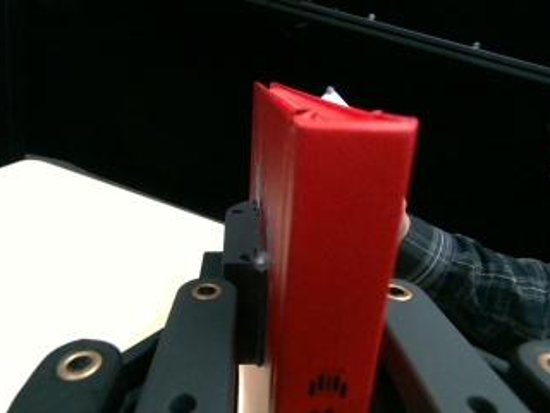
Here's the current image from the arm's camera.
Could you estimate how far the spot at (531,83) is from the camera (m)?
1.115
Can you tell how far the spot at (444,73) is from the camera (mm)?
1146
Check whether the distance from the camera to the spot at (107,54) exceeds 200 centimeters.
no
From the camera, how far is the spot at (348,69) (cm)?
119.0
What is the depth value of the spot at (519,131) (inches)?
46.3
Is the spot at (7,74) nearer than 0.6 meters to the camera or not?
no
